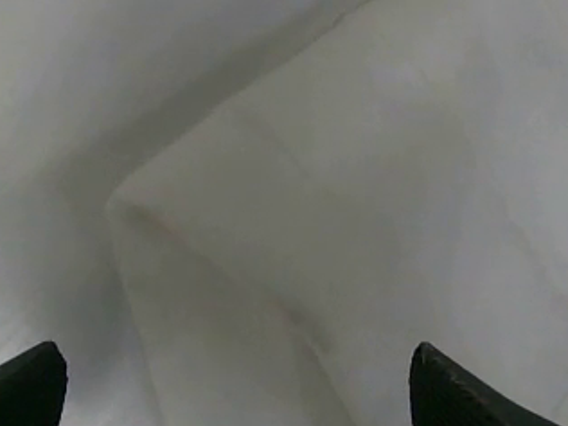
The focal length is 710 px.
Q1. I want to know how far the surface at [426, 320] is from the camera. No need to be exact.
A1. About 22 centimetres.

Q2. From where the camera is, is the surface at [265, 72] the more distant one compared to the surface at [462, 387]? Reply YES or NO.
A2. YES.

Q3. How far from the camera would you say the surface at [65, 223] is? No need to be exact.
A3. About 20 centimetres.

Q4. What's the camera's distance to the surface at [322, 423]? No need to be exact.
A4. About 22 centimetres.

Q5. What distance separates the surface at [363, 110] from the camera? No need to be exact.
A5. About 21 centimetres.

